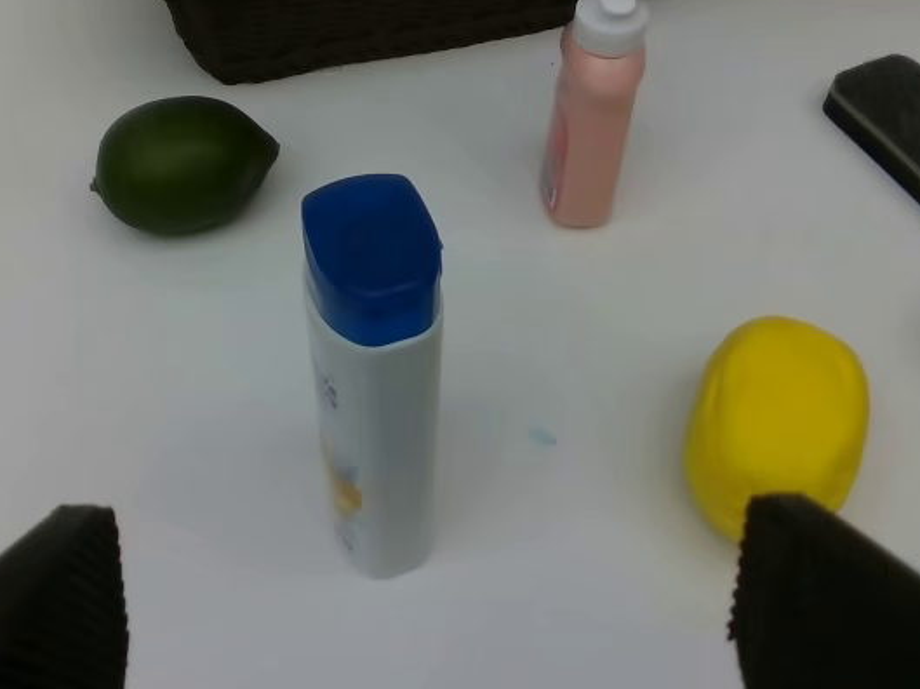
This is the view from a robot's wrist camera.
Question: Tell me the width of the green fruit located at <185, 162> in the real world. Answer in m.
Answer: Around 0.066 metres, I'd say.

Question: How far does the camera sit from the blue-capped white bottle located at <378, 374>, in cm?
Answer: About 26.9 centimetres from the camera.

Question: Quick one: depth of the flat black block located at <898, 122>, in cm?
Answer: Estimated at 51.0 centimetres.

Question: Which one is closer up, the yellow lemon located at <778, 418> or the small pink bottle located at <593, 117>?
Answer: It looks like the yellow lemon is nearer.

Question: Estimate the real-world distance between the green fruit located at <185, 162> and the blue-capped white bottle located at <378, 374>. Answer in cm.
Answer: 21.1 centimetres or so.

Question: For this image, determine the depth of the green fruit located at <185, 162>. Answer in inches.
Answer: Somewhere near 17.6 inches.

